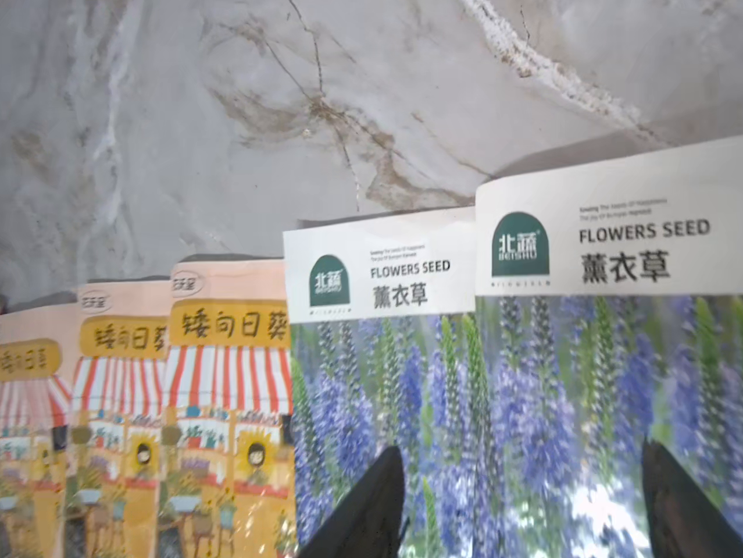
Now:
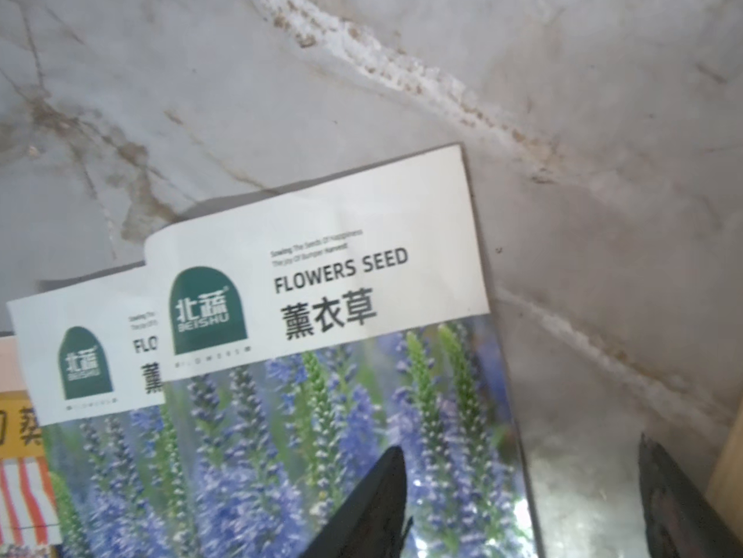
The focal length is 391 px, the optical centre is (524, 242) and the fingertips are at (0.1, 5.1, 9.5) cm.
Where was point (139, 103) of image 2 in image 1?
[393, 105]
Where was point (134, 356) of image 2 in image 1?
[369, 280]
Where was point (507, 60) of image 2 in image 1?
[675, 96]
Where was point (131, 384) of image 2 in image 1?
[364, 300]
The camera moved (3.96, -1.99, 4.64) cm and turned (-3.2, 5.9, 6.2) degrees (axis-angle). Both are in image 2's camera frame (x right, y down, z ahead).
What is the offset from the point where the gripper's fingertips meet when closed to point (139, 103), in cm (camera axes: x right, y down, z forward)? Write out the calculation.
In image 1: (393, 105)
Lens distortion: small
Without the rotation = (393, 105) rotated by (3.2, -5.9, -6.2) degrees = (327, 92)
Parallax in x = 327 - 139 = 188 px
Pixels from centre = 327 - 524 = -197 px
Depth = (focal length * move right - pixels from centre * move ahead) / parallax = (391 * 3.96 - (-197) * 4.64) / 188 = (1548.36 - (-914.08)) / 188 = 2462.44 / 188 = 13.1 cm
Right of the camera ~ -12.9 cm
Down from the camera ~ -4.4 cm
From the fingertips = (right, down, depth) - fingertips = (-12.9, -4.4, 13.1) - (0.1, 5.1, 9.5) = (-13.0, -9.5, 3.6) cm
Between the fingers? no
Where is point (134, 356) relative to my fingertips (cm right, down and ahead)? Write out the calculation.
In image 1: (369, 280)
Lens distortion: small
Without the rotation = (369, 280) rotated by (3.2, -5.9, -6.2) degrees = (325, 279)
Parallax in x = 325 - 134 = 191 px
Pixels from centre = 325 - 524 = -199 px
Depth = (focal length * move right - pixels from centre * move ahead) / parallax = (391 * 3.96 - (-199) * 4.64) / 191 = (1548.36 - (-923.36)) / 191 = 2471.72 / 191 = 12.9 cm
Right of the camera ~ -12.9 cm
Down from the camera ~ 3.5 cm
From the fingertips = (right, down, depth) - fingertips = (-12.9, 3.5, 12.9) - (0.1, 5.1, 9.5) = (-13.0, -1.6, 3.4) cm
Between the fingers? no
